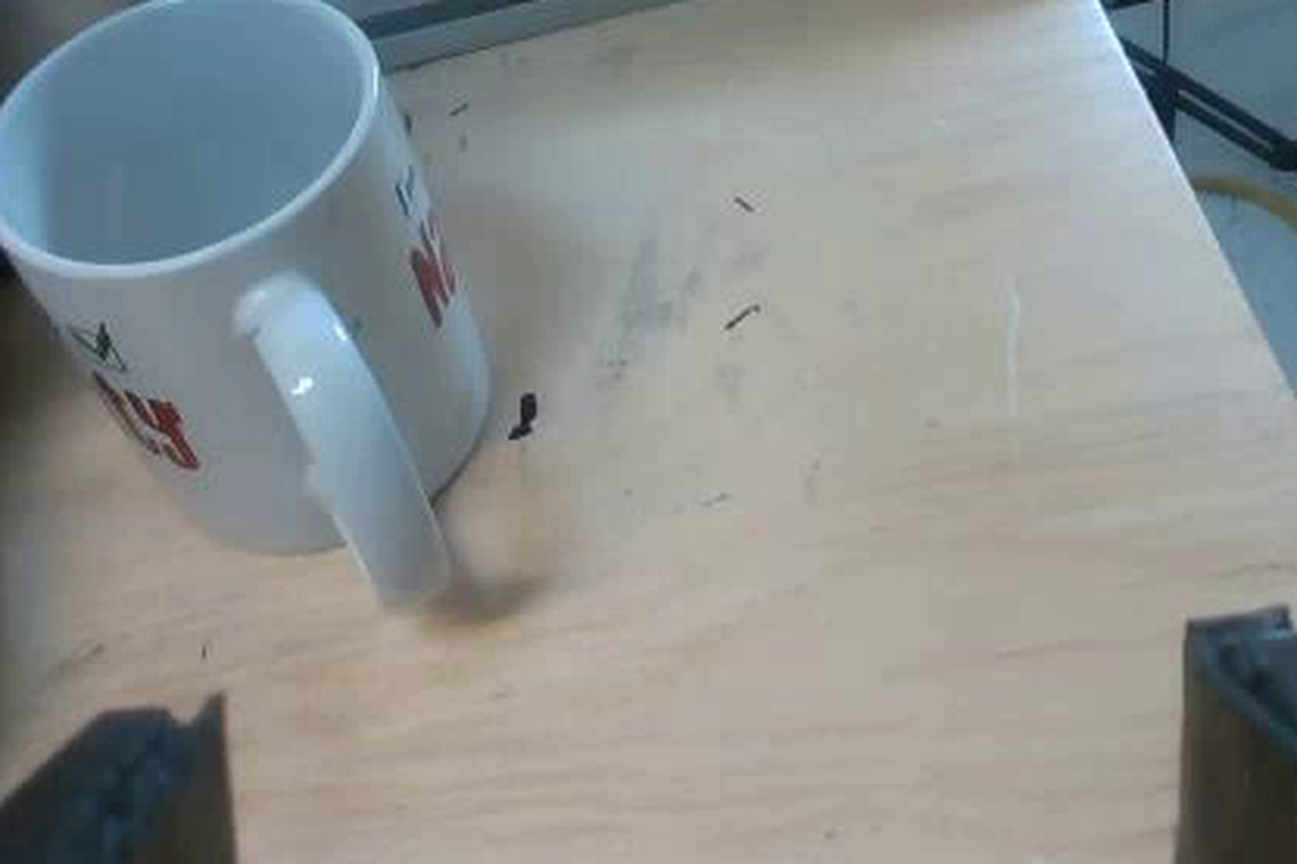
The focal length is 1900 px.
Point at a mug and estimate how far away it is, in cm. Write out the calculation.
Location: (201, 191)
Opposite edges: (105, 21), (447, 550)
Size in pixels = √((447 − 105)² + (550 − 21)²) = 630 px
Real size ≈ 13.4 cm
Distance from the camera = focal length × real size / size in pixels = 1900 × 13.4 / 630 = 40.4 cm
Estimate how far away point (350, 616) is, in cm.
41.0
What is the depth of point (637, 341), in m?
0.447
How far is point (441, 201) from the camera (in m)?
0.490
